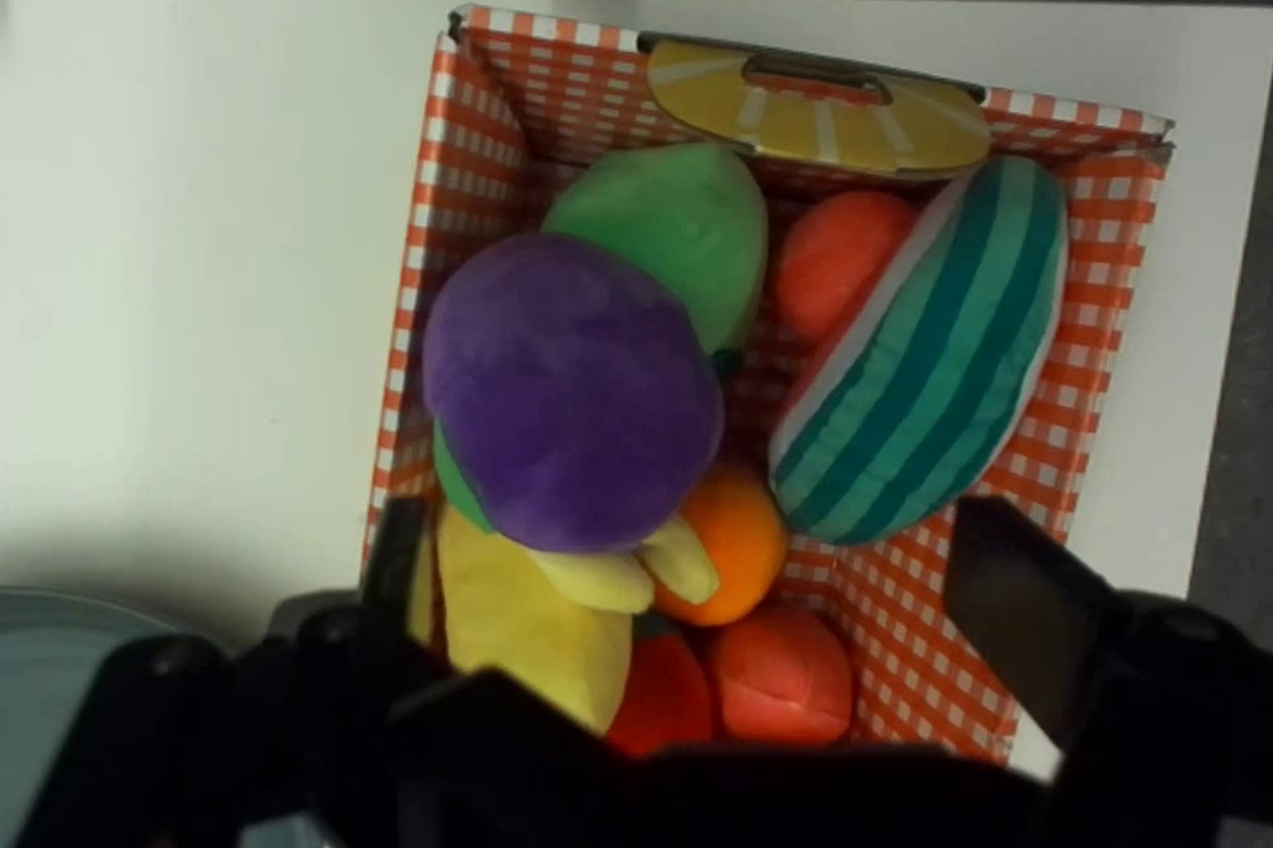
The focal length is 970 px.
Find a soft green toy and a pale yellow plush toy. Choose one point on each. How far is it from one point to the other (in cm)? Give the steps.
Soft green toy: at (684, 211), depth ≈ 26.7 cm
Pale yellow plush toy: at (519, 620), depth ≈ 25.0 cm
Gap in the image plane ≈ 11.9 cm
Depth gap = 26.7 - 25.0 = 1.7 cm
Total distance = √(gap in the image plane² + depth gap²) = √(11.9² + 1.7²) = 12.0 cm
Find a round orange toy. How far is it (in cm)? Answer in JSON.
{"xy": [742, 543], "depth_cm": 30.5}
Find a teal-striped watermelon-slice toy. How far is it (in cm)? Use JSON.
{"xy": [929, 362], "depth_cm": 24.2}
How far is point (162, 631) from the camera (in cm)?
36.0
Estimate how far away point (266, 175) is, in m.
0.343
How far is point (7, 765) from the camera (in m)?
0.380
